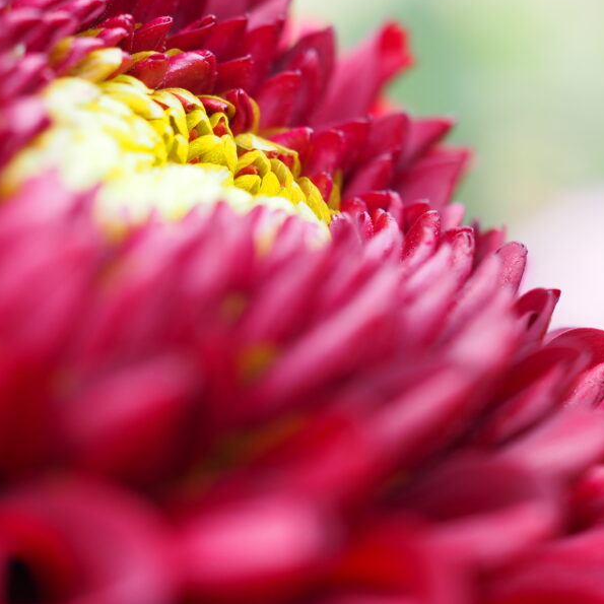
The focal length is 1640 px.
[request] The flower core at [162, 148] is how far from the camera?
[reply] 0.078 meters
